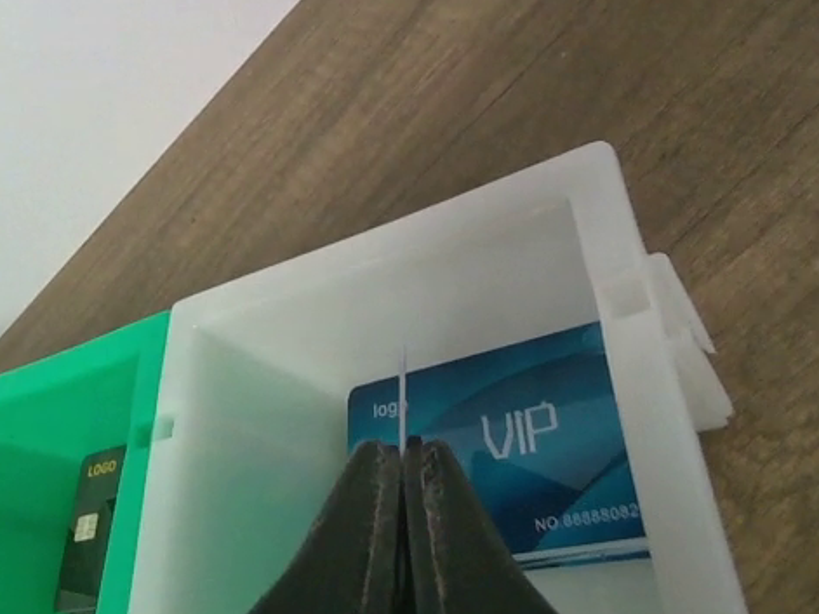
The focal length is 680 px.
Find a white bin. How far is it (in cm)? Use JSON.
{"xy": [531, 256], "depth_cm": 15.6}
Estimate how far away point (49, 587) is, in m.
0.238
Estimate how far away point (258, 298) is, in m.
0.170
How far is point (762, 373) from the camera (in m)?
0.171
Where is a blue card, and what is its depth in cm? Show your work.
Location: (524, 413)
Endpoints: (497, 350), (544, 566)
Apparent size = √((544 - 497)² + (566 - 350)²) = 221 px
True size ≈ 5.6 cm
Distance = focal length × true size / apparent size = 680 × 5.6 / 221 = 17.2 cm
